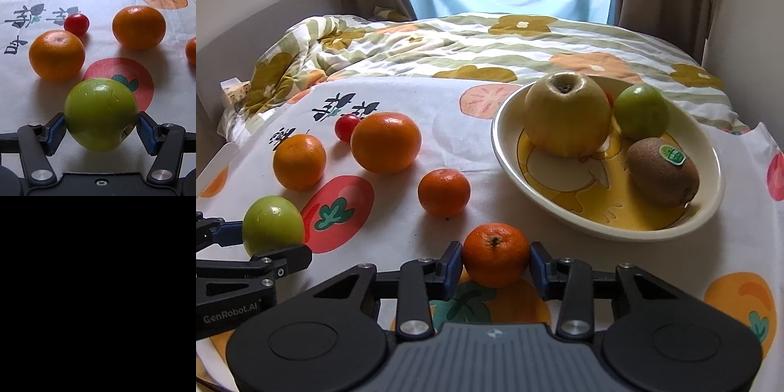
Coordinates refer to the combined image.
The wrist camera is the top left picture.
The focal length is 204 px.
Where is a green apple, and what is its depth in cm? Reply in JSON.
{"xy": [101, 113], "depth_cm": 11.8}
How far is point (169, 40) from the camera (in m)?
0.248
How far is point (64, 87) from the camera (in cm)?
21.0
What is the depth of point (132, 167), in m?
0.152
